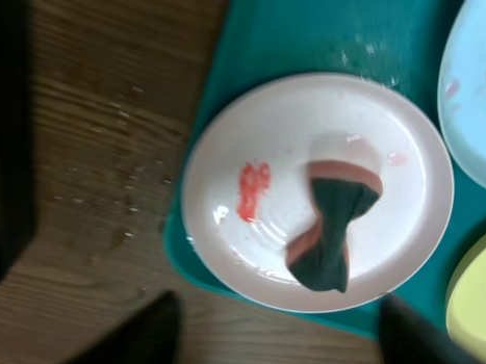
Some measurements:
Tapping the turquoise tray at (375, 40) on its left edge sends it which way, toward the centre or away from the centre of the image?
away from the centre

If this image were displayed normally, would the sponge at (347, 187) show up on the left or right half?
right

